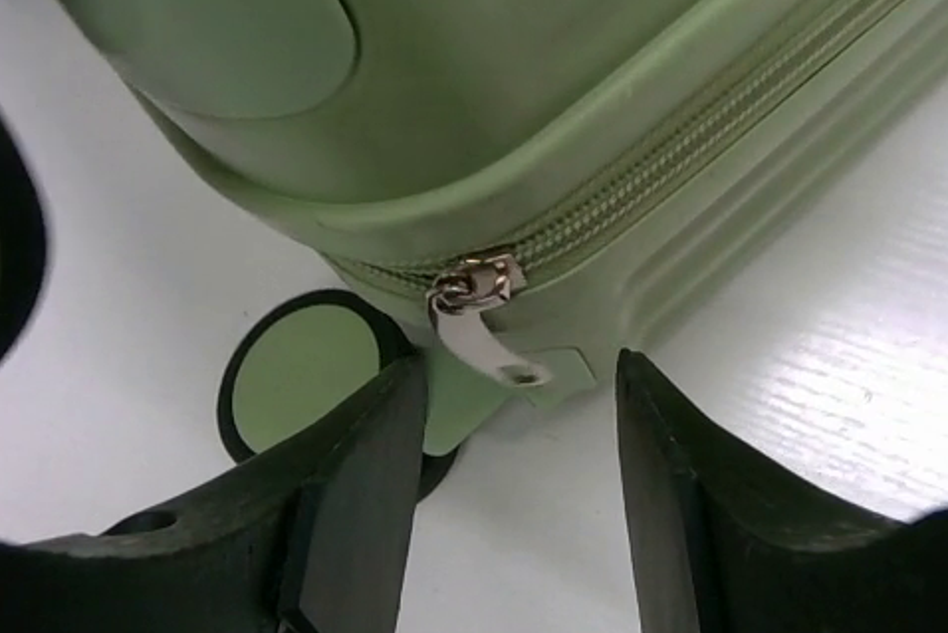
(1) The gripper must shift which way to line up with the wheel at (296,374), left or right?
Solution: left
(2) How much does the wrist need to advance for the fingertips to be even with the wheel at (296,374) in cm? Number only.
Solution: 4.4
